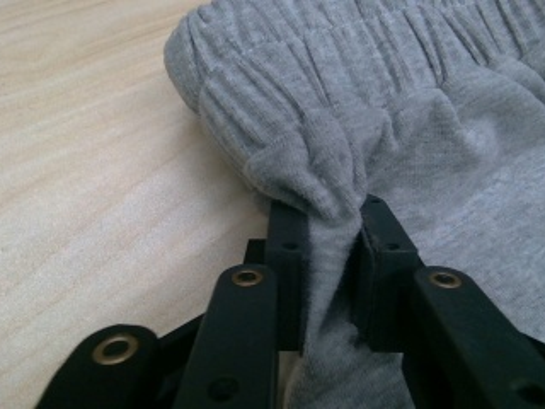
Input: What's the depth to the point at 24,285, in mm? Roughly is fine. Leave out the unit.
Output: 102
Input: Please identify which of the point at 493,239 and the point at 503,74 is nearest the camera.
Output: point at 493,239
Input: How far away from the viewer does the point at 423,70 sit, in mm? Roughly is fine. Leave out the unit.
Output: 115
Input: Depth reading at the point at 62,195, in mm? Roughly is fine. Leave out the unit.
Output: 114
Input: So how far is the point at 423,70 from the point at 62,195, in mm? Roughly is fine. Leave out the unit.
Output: 118
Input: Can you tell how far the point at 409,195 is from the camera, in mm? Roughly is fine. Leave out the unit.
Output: 100
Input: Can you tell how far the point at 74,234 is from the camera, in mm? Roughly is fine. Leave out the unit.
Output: 109
